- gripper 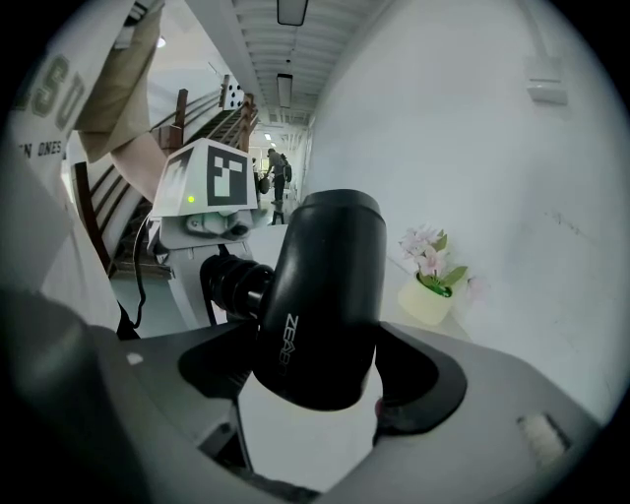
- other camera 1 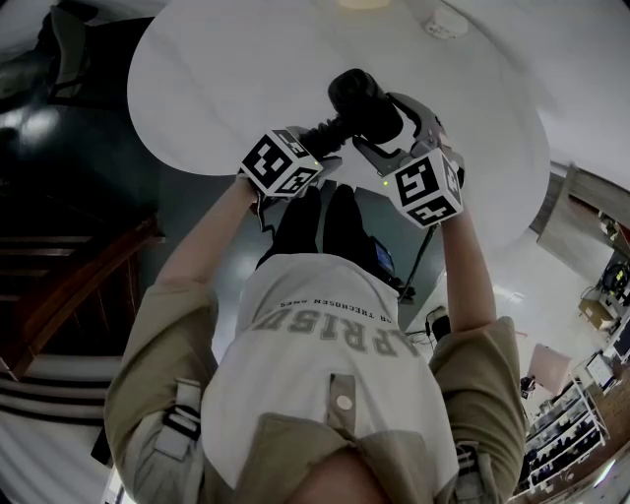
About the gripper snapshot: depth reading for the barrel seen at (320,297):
0.080 meters.
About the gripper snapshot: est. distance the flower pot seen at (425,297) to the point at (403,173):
0.443 meters.
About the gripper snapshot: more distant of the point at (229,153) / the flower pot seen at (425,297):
The flower pot seen at (425,297).
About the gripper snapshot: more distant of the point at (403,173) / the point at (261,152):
The point at (261,152).
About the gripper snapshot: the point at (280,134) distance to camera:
3.346 meters.
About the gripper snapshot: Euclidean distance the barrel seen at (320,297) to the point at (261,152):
4.569 meters.
